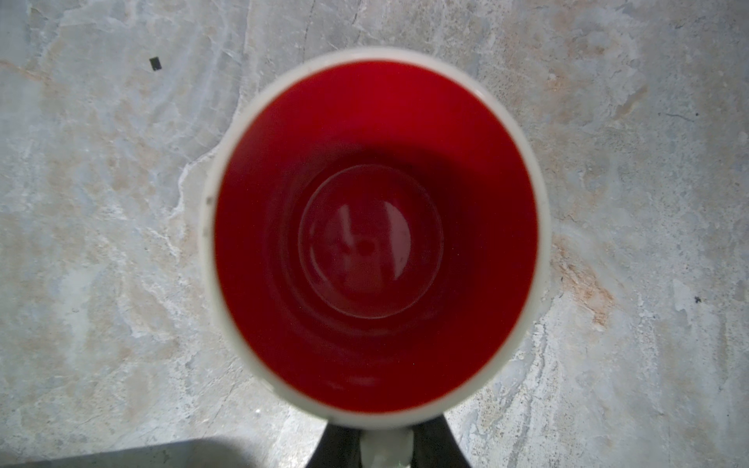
- How far off is the white mug at 377,227 from the hand's fingertips?
- My estimate: 6.5 cm.
